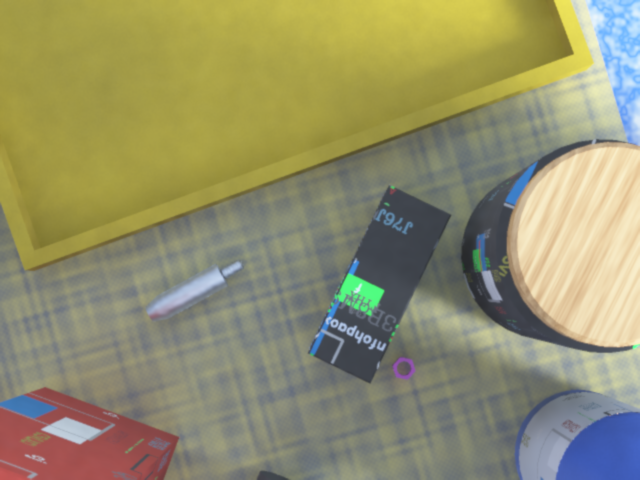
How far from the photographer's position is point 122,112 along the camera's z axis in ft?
2.006

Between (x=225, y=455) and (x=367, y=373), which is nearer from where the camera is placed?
(x=367, y=373)

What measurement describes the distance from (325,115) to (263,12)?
0.058 metres

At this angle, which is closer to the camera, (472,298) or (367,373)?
(367,373)

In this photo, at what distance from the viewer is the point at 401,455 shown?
607 millimetres

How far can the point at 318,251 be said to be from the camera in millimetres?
611

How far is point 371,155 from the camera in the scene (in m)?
0.613

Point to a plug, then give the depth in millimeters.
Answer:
(191, 291), 599 millimeters

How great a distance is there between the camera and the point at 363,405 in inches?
23.95

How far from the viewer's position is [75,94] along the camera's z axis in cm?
61.2

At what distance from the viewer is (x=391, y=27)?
2.008 feet

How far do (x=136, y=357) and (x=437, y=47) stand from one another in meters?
0.206

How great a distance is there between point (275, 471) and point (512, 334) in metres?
0.130

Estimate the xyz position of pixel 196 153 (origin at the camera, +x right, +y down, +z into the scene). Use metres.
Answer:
(-0.059, -0.041, 0.610)

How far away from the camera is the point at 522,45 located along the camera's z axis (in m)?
0.611

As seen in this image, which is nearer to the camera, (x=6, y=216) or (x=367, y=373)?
(x=367, y=373)

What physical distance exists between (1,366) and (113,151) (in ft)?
0.379

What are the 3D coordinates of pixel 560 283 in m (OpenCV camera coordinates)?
(0.086, 0.016, 0.457)
